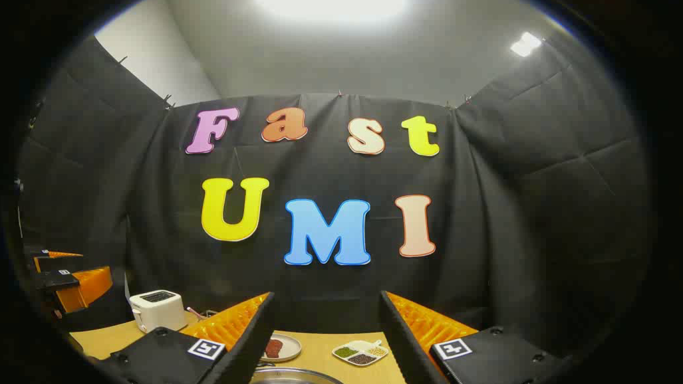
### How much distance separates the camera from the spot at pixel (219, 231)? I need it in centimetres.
About 80.4 cm.

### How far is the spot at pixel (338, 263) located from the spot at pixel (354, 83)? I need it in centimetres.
About 240.5 cm.

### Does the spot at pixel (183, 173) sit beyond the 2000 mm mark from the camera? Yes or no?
No.

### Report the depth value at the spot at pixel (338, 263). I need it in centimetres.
About 81.0 cm.

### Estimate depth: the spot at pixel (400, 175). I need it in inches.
About 37.8 in.

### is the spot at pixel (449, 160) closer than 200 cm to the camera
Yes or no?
Yes.

